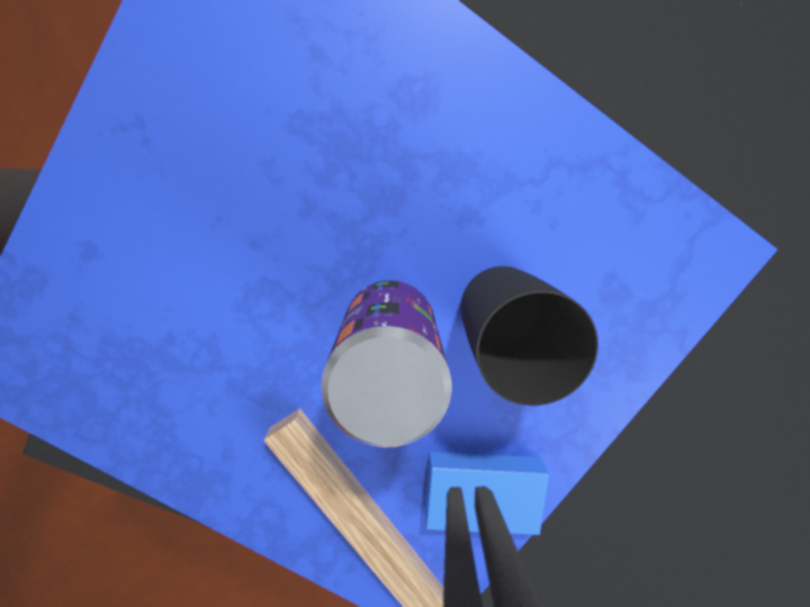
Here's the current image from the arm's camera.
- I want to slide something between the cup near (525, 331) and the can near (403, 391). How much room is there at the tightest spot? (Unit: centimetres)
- approx. 1.6 cm
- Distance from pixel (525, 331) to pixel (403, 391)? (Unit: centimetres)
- approx. 15.1 cm
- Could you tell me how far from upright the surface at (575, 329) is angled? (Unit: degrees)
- approx. 1 degree
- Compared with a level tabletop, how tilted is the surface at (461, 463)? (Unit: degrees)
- approx. 89 degrees
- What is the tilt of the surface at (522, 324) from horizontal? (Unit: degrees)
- approx. 0 degrees
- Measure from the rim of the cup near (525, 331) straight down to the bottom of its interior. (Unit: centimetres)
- approx. 9.3 cm
